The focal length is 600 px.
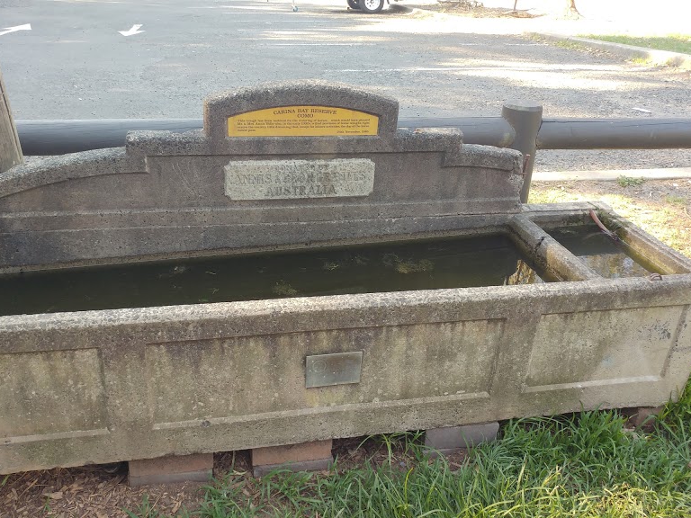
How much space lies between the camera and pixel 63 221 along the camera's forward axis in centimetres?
294

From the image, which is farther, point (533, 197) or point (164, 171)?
point (533, 197)

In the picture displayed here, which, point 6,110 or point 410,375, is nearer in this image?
point 410,375

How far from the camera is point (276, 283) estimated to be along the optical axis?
3180 millimetres

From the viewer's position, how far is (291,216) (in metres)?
3.26

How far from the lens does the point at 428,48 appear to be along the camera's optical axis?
13.1 metres

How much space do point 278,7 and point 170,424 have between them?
19.5 m

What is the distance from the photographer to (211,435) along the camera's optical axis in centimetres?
239

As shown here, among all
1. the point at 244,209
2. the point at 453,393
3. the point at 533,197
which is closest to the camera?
the point at 453,393

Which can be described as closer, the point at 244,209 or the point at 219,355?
the point at 219,355

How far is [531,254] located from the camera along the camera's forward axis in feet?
11.1

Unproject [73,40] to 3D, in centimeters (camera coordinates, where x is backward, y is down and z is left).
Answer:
(-1220, -459, 570)

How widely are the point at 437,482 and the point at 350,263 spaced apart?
132cm

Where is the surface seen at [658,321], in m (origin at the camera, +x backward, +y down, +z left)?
(-2.72, 0.28, -1.38)

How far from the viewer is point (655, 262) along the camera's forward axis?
3.11 metres

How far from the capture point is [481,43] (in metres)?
14.0

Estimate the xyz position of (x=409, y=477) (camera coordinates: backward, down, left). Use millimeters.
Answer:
(-2526, 917, -268)

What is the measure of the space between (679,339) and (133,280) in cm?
265

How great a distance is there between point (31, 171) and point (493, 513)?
254 cm

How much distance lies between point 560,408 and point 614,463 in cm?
30

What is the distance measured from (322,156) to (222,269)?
0.82m

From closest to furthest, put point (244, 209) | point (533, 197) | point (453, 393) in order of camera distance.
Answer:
point (453, 393) < point (244, 209) < point (533, 197)

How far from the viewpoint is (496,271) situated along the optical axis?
338cm
